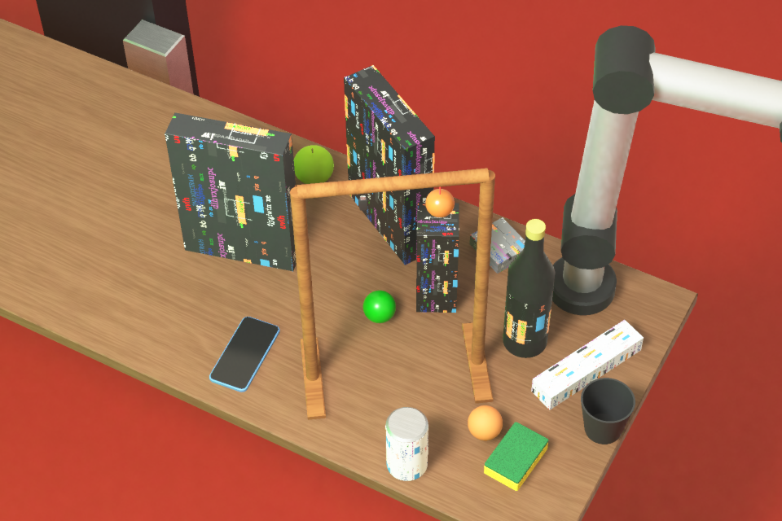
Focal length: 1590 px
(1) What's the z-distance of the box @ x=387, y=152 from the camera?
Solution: 8.7 feet.
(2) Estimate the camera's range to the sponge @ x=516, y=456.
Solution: 8.3 feet.
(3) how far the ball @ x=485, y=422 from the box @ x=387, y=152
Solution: 1.6 feet.
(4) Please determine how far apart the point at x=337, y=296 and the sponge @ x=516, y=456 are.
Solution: 1.5 feet.
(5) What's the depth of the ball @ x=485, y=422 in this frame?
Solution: 8.4 feet.
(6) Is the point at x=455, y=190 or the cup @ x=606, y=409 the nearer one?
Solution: The cup @ x=606, y=409.
